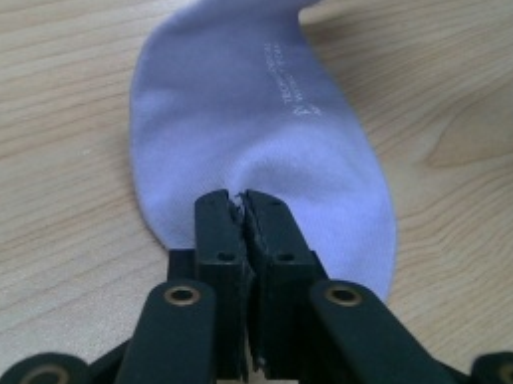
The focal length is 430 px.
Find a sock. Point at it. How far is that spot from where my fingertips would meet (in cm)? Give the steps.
Where the fingertips would meet: pixel (229, 231), depth ~ 11.4 cm
Sock: pixel (247, 124), depth ~ 13.2 cm
Ahead = object depth - fingertip depth = 13.2 - 11.4 = 1.8 cm
Right of the fingertips ~ 0.7 cm
Down from the fingertips ~ -3.1 cm
Distance = sqrt(ahead**2 + right**2 + down**2) = sqrt(1.8**2 + 0.7**2 + (-3.1)**2) = 3.7 cm
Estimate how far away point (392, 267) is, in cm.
11.9
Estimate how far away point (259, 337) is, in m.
0.08
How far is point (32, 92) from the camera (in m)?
0.14
